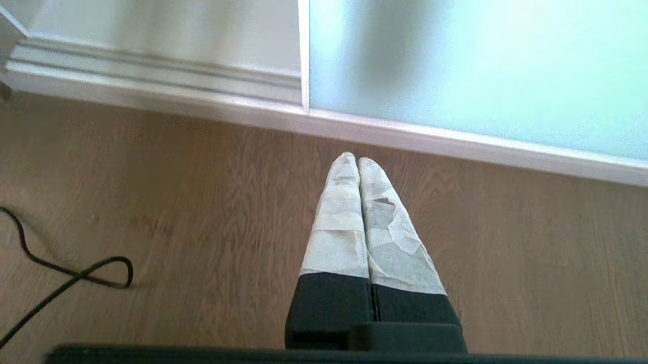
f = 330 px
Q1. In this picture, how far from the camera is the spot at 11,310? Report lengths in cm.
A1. I'd say 60.9 cm.

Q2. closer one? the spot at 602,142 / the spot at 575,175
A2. The closer one is the spot at 602,142.

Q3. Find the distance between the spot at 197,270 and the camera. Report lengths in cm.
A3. I'd estimate 65.7 cm.

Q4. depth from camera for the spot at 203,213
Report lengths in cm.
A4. It's about 69.6 cm away.

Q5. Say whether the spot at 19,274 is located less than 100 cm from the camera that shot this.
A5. Yes

